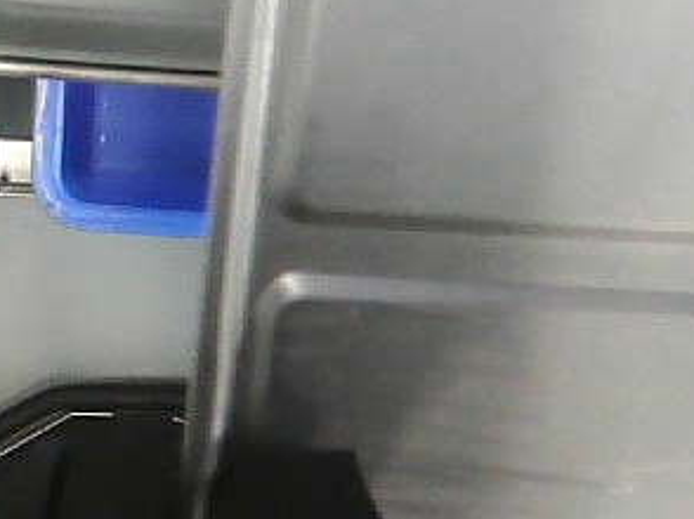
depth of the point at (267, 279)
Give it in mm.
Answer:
About 127 mm
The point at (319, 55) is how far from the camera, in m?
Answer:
About 0.124 m
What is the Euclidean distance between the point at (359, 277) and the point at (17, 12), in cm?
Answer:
About 12.7 cm
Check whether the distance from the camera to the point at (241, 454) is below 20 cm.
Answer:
Yes
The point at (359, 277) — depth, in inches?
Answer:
About 5.1 in
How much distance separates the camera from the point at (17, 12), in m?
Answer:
About 0.226 m
